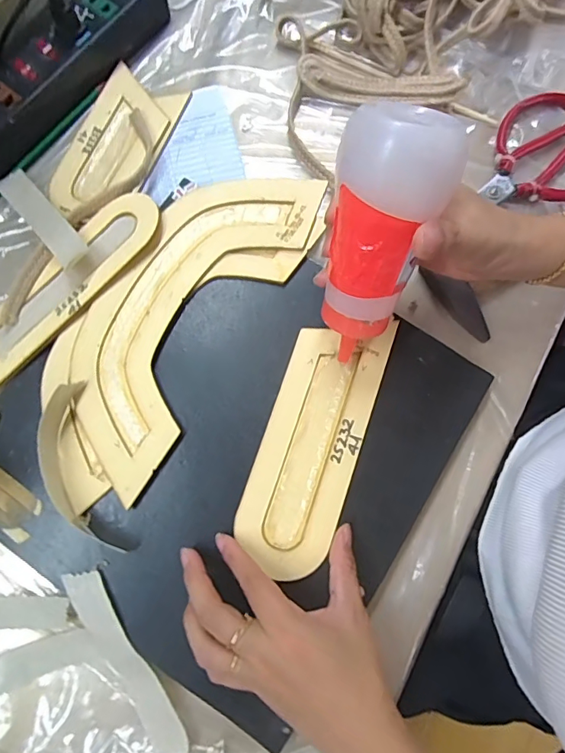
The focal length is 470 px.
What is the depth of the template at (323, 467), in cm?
34.4
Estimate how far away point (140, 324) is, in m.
0.355
